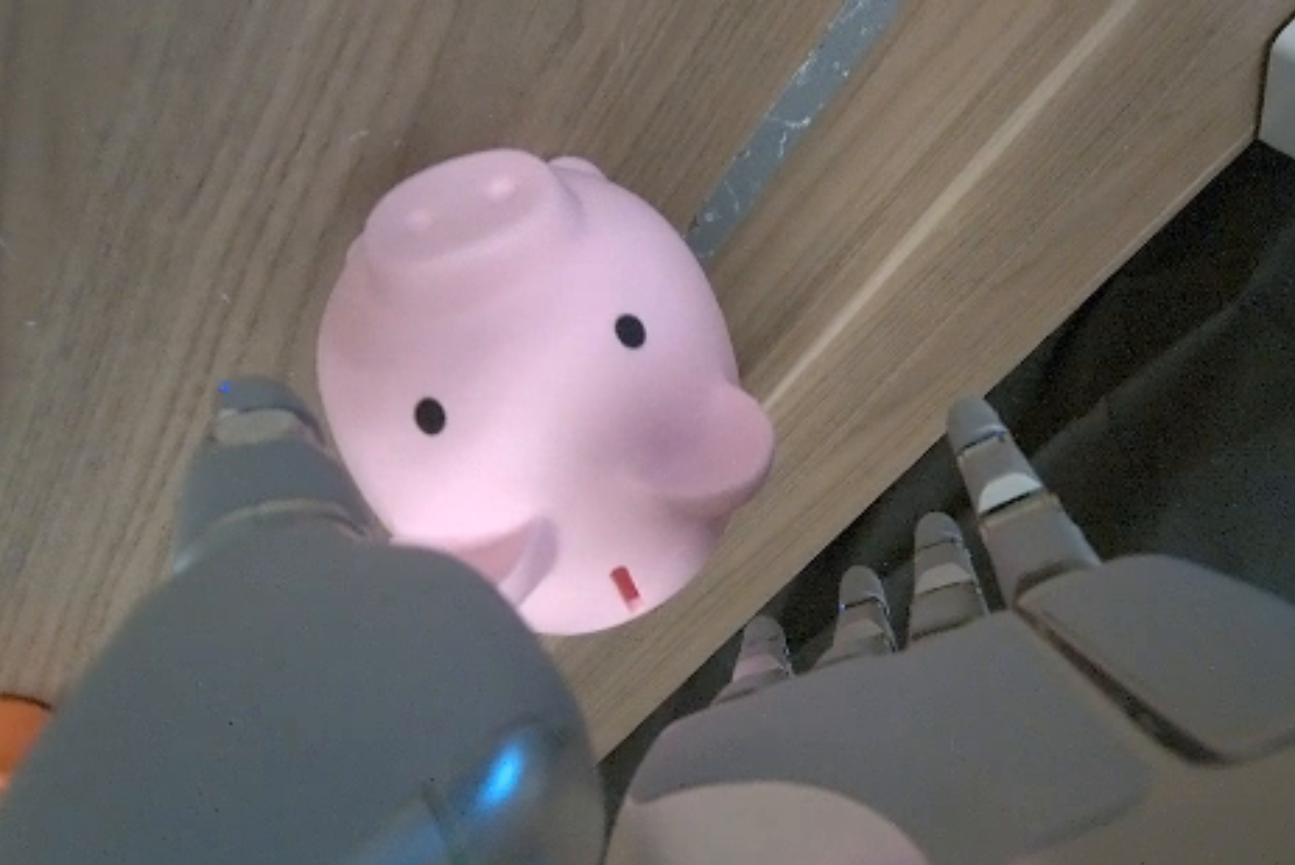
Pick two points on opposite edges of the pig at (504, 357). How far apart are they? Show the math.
True span: about 11.0 cm
Edge pixels: (351, 250), (729, 515)
Apparent span = sqrt((729 - 351)^2 + (515 - 250)^2) = 462 px
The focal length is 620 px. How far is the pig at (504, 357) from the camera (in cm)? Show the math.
Distance from the camera = focal length * true span / apparent span = 620 * 11.0 / 462 = 14.8 cm
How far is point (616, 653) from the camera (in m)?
0.457
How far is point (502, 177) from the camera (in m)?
0.148
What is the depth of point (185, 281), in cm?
18.1
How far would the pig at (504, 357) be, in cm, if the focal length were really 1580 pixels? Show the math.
Distance from the camera = focal length * true span / apparent span = 1580 * 11.0 / 462 = 37.6 cm
